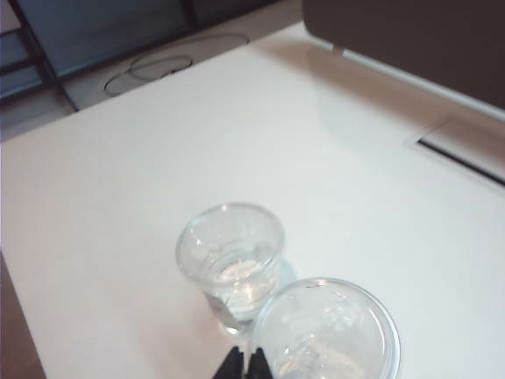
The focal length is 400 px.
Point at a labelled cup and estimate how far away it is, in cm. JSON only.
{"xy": [229, 249], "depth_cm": 34.5}
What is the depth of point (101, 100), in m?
2.382
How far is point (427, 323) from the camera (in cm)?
41.0
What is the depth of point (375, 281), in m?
0.451
